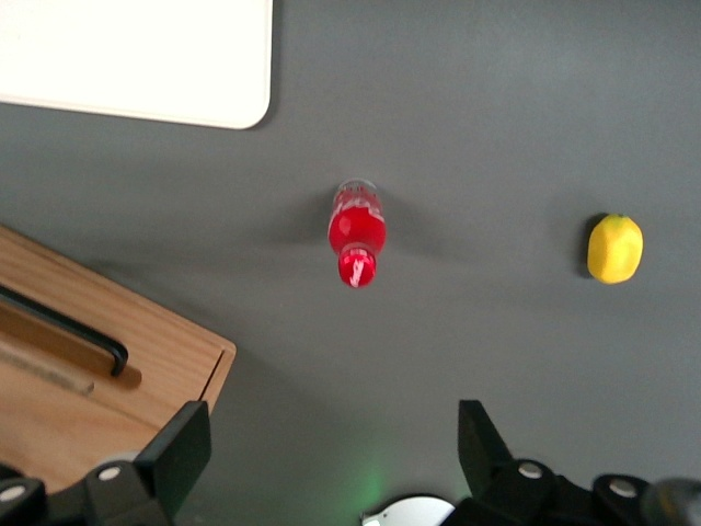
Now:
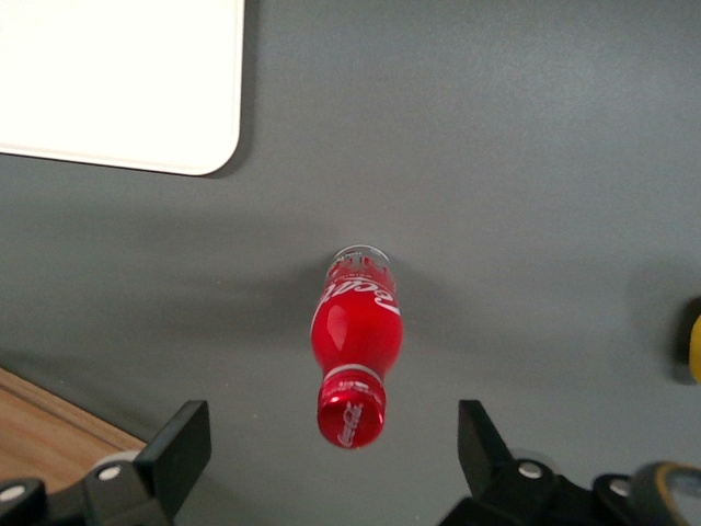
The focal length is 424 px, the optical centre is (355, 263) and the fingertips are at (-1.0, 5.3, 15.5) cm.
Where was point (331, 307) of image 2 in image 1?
[341, 217]
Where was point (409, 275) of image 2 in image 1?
[391, 201]
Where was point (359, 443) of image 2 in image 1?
[362, 284]
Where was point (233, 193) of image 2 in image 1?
[264, 141]
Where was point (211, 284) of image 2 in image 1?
[249, 209]
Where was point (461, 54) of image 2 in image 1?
[428, 38]
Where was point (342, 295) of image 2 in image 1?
[347, 209]
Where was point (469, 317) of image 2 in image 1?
[434, 230]
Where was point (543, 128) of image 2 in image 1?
[487, 93]
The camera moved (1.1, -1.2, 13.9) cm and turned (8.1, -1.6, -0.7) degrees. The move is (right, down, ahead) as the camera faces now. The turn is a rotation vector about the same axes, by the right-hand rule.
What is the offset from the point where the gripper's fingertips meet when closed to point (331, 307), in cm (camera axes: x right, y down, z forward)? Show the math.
Same point in image 1: (341, 217)
Lens distortion: small
Without the rotation = (341, 217) rotated by (-8.1, 1.6, 0.7) degrees = (353, 277)
Disparity in y = 277 - 307 = -30 px
Pixels from centre = 277 - 263 = 14 px
Depth = (focal length * move down - pixels from centre * move ahead) / disparity = (424 * (-1.2) - 14 * 13.9) / (-30) = (-508.8 - 194.6) / (-30) = -703.4 / (-30) = 23.4 cm
Right of the camera = (x - centre x) * depth / focal length = (331 - 355) * 23.4 / 424 = -1.3 cm
Down from the camera = (y - centre y) * depth / focal length = (307 - 263) * 23.4 / 424 = 2.4 cm
From the fingertips = (right, down, depth) - fingertips = (-1.3, 2.4, 23.4) - (-1.0, 5.3, 15.5) = (-0.3, -2.9, 7.9) cm
Between the fingers? no
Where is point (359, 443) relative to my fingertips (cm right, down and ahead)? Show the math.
Same point in image 1: (362, 284)
Lens distortion: small
Without the rotation = (362, 284) rotated by (-8.1, 1.6, 0.7) degrees = (373, 345)
Disparity in y = 345 - 443 = -98 px
Pixels from centre = 345 - 263 = 82 px
Depth = (focal length * move down - pixels from centre * move ahead) / disparity = (424 * (-1.2) - 82 * 13.9) / (-98) = (-508.8 - 1139.8) / (-98) = -1648.6 / (-98) = 16.8 cm
Right of the camera = (x - centre x) * depth / focal length = (359 - 355) * 16.8 / 424 = 0.2 cm
Down from the camera = (y - centre y) * depth / focal length = (443 - 263) * 16.8 / 424 = 7.1 cm
From the fingertips = (right, down, depth) - fingertips = (0.2, 7.1, 16.8) - (-1.0, 5.3, 15.5) = (1.2, 1.8, 1.3) cm
Between the fingers? no
